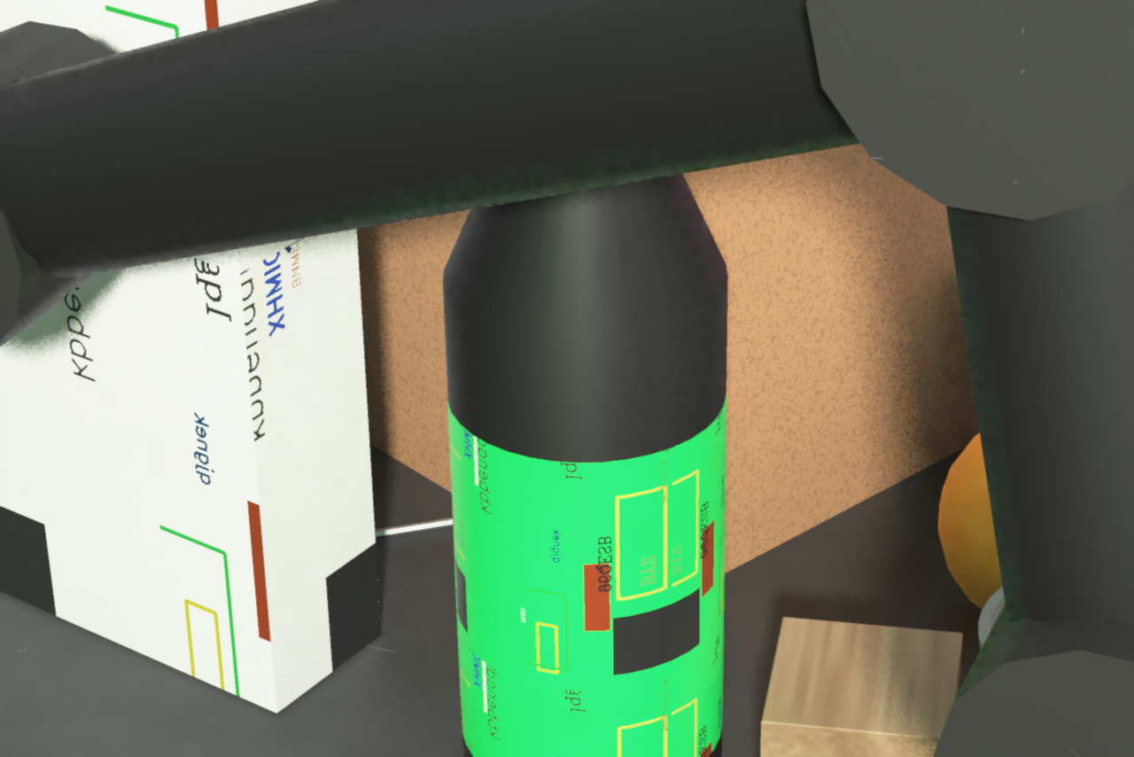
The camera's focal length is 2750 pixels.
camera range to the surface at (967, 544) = 88.2 cm.
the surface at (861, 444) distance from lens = 97.0 cm.
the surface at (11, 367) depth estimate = 88.3 cm.
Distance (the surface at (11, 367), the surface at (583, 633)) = 24.1 cm.
